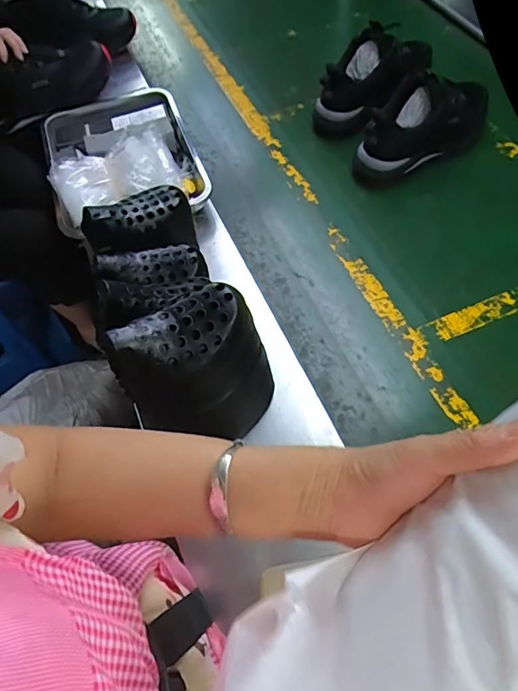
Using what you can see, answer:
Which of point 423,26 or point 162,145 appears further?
point 423,26

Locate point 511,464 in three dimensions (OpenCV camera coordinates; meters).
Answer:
(0.112, 0.053, 0.200)

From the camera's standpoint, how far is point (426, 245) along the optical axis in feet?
2.541

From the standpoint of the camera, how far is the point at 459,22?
3.870 feet

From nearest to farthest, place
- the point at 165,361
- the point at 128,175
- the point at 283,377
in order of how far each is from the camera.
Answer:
the point at 165,361 → the point at 283,377 → the point at 128,175

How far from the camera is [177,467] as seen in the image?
0.292 m

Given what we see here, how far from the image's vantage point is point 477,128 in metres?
0.863

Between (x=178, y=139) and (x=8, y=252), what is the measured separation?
381 mm

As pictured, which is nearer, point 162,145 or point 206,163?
point 162,145

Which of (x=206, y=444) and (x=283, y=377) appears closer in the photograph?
(x=206, y=444)

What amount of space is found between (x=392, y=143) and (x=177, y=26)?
645 millimetres

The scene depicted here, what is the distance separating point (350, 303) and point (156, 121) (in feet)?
1.589

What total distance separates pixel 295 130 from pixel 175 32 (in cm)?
43.5

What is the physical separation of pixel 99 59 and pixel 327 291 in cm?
67.8

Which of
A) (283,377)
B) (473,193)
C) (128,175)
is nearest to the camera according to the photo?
(283,377)

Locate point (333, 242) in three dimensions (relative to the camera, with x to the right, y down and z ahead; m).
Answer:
(0.128, -0.178, 0.774)

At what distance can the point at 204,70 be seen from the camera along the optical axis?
1028mm

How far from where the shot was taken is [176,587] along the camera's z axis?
0.402 meters

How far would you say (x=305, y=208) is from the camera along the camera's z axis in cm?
81.1

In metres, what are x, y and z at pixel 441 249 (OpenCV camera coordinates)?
(0.315, -0.166, 0.777)

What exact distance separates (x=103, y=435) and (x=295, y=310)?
45.0 centimetres

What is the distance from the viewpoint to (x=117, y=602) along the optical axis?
263 mm

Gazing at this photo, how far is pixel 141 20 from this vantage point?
3.493 feet
